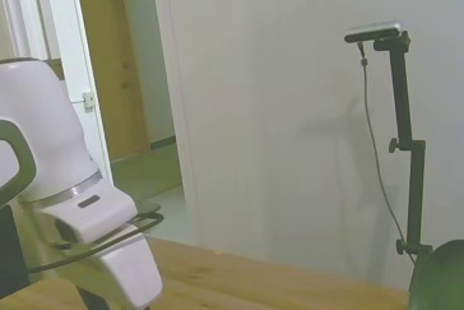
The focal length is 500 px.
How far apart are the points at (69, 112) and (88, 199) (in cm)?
8.5
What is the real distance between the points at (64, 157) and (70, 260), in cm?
13.1
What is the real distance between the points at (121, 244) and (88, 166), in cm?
8.9
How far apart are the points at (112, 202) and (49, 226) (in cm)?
6.7
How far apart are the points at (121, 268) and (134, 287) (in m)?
0.02
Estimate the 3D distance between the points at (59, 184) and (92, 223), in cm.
5.8
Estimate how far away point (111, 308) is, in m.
0.60
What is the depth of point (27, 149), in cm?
43.9
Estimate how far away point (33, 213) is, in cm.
48.2
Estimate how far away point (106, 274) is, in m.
0.48
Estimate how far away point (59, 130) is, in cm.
46.6
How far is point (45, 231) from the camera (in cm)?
48.5
